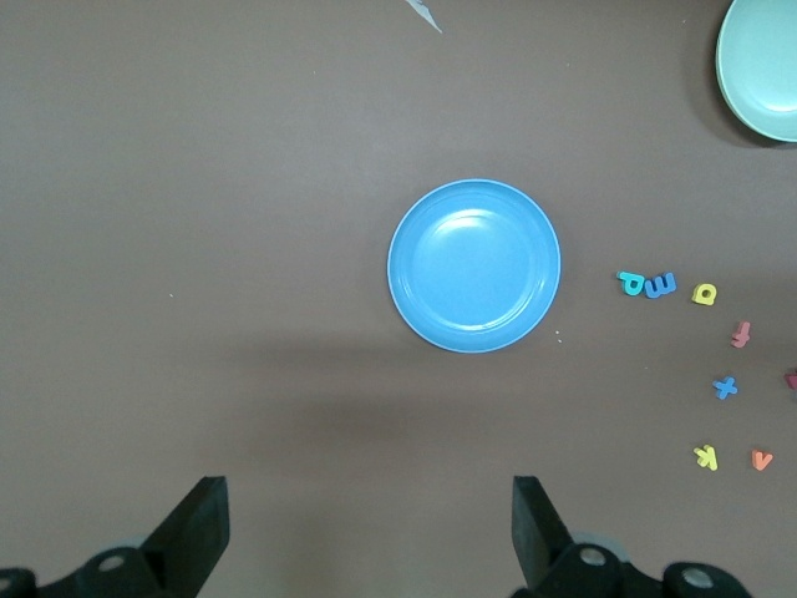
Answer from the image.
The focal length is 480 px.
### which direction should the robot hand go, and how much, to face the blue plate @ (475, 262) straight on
0.094 metres to the right and 0.076 metres up

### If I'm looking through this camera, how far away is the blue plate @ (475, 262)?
Approximately 0.562 metres

